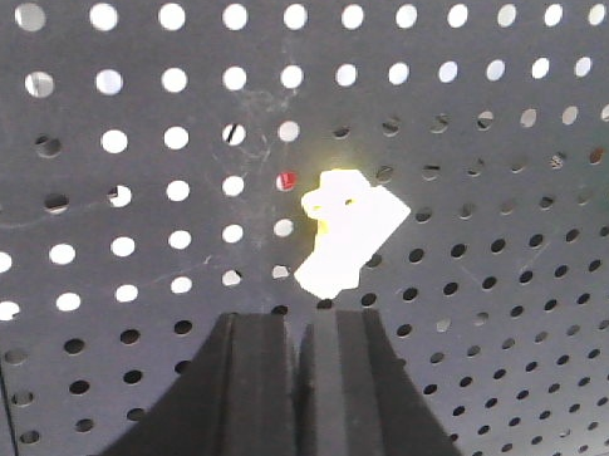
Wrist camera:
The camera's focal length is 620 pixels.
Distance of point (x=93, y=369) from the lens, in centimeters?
19.5cm, roughly.
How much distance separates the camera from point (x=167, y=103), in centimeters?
I'd say 16.3cm.
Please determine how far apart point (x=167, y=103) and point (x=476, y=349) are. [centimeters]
It's about 15.7cm.
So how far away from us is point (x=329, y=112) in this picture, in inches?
Somewhere near 7.0in.
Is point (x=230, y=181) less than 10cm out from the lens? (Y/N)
N.
